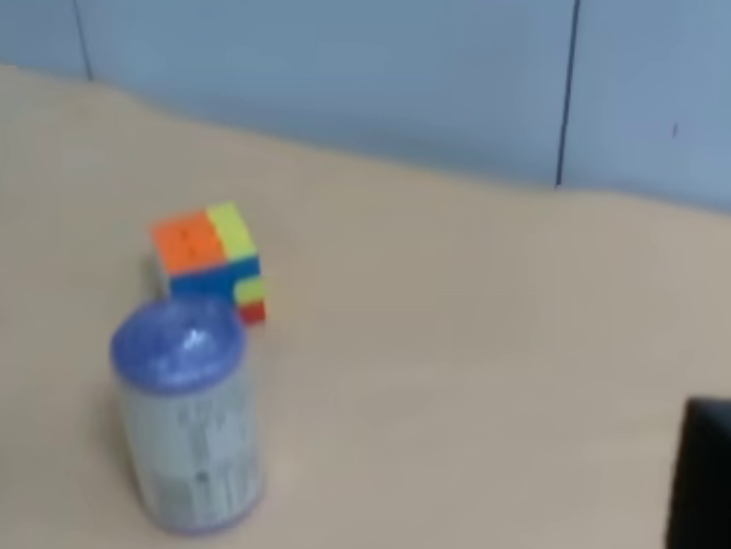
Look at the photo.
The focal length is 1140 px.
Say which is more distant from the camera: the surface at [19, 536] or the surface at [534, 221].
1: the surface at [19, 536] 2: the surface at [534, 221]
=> 2: the surface at [534, 221]
